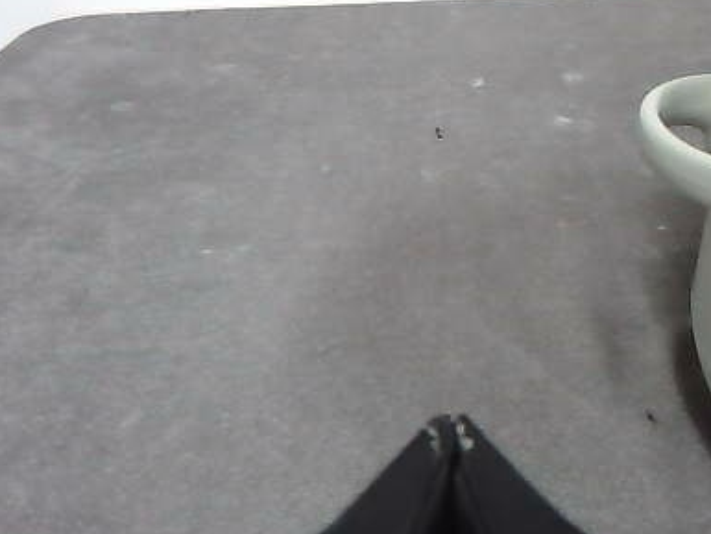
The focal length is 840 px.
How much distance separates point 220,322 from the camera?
0.362 meters

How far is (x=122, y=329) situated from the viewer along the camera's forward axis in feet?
1.201

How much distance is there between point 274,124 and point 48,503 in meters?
0.300

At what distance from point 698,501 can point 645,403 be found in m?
0.045

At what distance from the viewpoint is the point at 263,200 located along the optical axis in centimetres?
45.1

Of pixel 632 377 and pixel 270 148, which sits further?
pixel 270 148

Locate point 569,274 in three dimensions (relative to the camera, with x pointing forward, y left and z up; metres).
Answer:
(0.364, -0.095, -0.003)

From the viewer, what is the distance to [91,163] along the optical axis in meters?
0.511

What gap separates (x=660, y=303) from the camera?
339 millimetres

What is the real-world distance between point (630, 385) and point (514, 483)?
0.214 meters

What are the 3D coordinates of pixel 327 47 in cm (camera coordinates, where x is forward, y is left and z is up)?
(65.0, 2.1, 16.8)

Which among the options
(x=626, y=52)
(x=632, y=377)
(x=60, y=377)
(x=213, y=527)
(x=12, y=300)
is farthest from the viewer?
(x=626, y=52)

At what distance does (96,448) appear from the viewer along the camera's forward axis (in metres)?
0.308

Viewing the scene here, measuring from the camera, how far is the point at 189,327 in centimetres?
36.2

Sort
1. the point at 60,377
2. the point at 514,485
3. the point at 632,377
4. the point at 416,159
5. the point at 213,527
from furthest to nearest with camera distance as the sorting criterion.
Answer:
the point at 416,159 > the point at 60,377 > the point at 632,377 > the point at 213,527 > the point at 514,485

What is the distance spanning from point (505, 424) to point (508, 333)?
0.169ft

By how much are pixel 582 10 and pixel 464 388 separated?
46.7 centimetres

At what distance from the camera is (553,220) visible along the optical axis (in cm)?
40.4

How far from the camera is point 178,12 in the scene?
2.500 feet

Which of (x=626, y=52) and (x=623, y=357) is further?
(x=626, y=52)

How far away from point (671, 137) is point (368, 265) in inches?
8.10

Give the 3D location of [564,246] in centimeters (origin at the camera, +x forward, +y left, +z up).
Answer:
(38.4, -9.7, 1.0)

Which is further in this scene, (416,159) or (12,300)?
(416,159)
